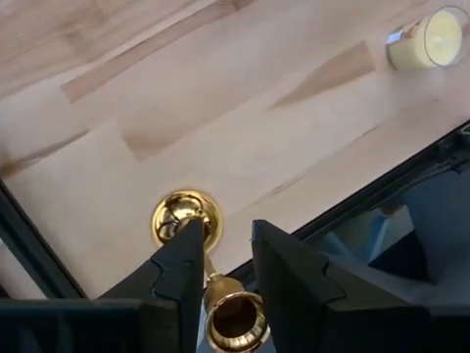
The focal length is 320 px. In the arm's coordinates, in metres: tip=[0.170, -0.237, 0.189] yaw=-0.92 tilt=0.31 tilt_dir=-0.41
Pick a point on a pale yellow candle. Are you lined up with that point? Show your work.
Pale yellow candle: pixel (425, 45)
Spot straight below the gripper: (153, 160)
Error right in the image ~ 0.237 m
Error up in the image ~ 0.100 m
Image right, in the arm's axes = (cos(yaw), sin(yaw)) = (cos(-0.92), sin(-0.92)) = (0.606, -0.796)
Image up, in the arm's axes = (-sin(yaw), cos(yaw)) = (0.796, 0.606)
Move = error right * image right + error up * image up = 0.237 * (0.606, -0.796) + 0.100 * (0.796, 0.606) = (0.223, -0.128) m
New position = tip + move = (0.170, -0.237) + (0.223, -0.128) = (0.393, -0.365) m
Distance to move = sqrt(0.223**2 + (-0.128)**2) = 0.257 m
Lined up (within 0.02 m)? 0.257 >= 0.02, so no
